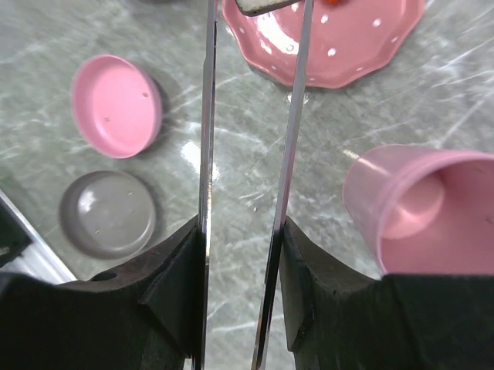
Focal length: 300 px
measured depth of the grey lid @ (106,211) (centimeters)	38.3
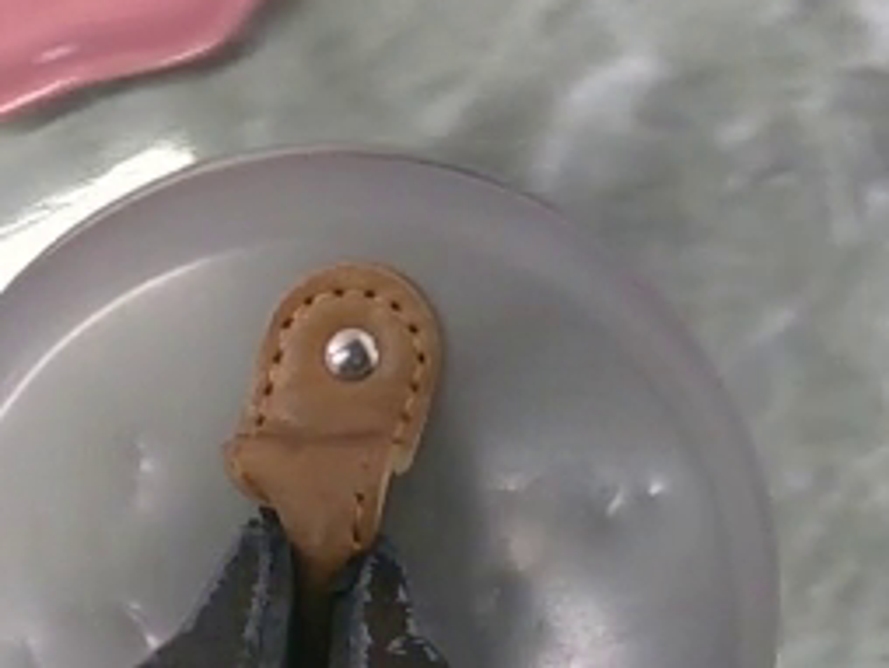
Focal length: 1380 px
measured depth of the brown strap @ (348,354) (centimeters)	14.7
